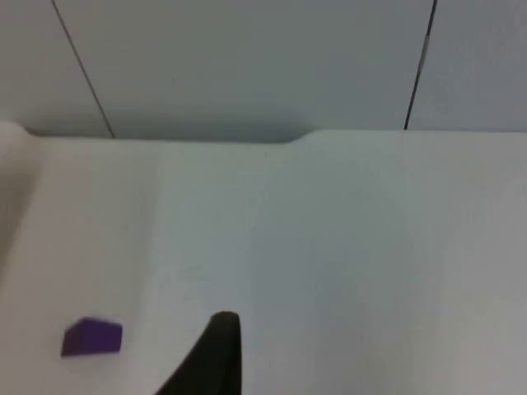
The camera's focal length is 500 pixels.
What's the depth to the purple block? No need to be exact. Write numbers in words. nineteen inches
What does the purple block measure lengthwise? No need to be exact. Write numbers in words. two inches
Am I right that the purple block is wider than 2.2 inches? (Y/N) N
